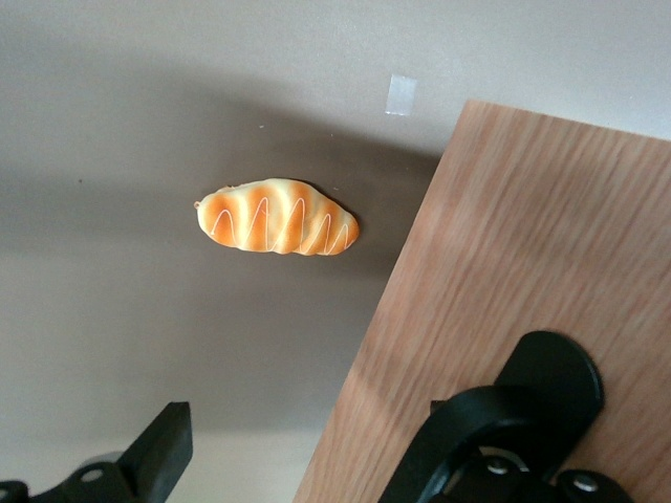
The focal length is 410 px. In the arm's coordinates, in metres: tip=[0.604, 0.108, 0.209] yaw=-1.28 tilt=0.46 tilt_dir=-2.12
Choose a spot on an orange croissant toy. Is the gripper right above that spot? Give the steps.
Orange croissant toy: pixel (278, 218)
Where the gripper would land: (248, 221)
Offset right in the picture: about 0.023 m
Offset up in the picture: about -0.001 m
Picture right, in the arm's axes = (cos(yaw), sin(yaw)) = (cos(-1.28), sin(-1.28)) = (0.287, -0.958)
Picture up, in the arm's axes = (-sin(yaw), cos(yaw)) = (0.958, 0.287)
Move = offset right * picture right + offset up * picture up = 0.023 * (0.287, -0.958) + (-0.001) * (0.958, 0.287) = (0.006, -0.022) m
Goal = tip + move = (0.604, 0.108) + (0.006, -0.022) = (0.610, 0.086) m
Distance to move = sqrt(0.006^2 + (-0.022)^2) = 0.023 m
Lined up (within 0.02 m)? 0.023 >= 0.02, so no
